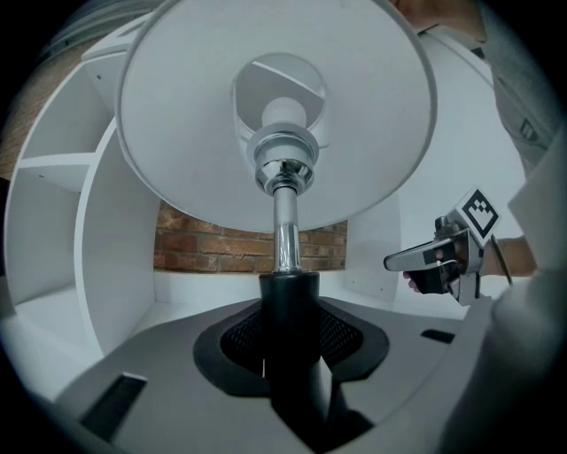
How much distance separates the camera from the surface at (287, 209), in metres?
0.089 m

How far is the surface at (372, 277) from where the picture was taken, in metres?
0.453 m

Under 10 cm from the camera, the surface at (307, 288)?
yes

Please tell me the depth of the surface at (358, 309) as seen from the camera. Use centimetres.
6.9 cm

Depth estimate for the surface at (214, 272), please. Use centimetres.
37.6 cm

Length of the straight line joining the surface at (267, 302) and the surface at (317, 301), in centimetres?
3.2 cm

